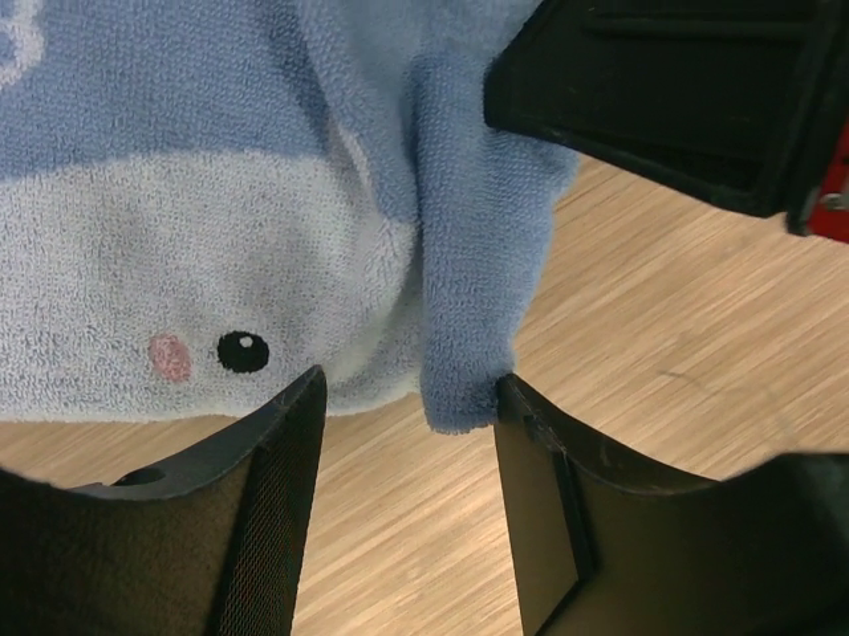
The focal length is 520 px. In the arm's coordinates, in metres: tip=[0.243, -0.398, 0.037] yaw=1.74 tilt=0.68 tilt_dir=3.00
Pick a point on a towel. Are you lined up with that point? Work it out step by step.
Towel: at (258, 191)
Where the gripper would land, going straight down: (414, 384)
Error right in the image ~ -0.040 m
Error up in the image ~ 0.053 m
Image right, in the arm's axes = (cos(yaw), sin(yaw)) = (cos(1.74), sin(1.74)) = (-0.168, 0.986)
Image up, in the arm's axes = (-sin(yaw), cos(yaw)) = (-0.986, -0.168)
Move = error right * image right + error up * image up = -0.040 * (-0.168, 0.986) + 0.053 * (-0.986, -0.168) = (-0.046, -0.048) m
New position = tip + move = (0.243, -0.398) + (-0.046, -0.048) = (0.197, -0.446) m
Distance to move = sqrt((-0.046)**2 + (-0.048)**2) = 0.066 m
Lined up (within 0.02 m)? 0.066 >= 0.02, so no
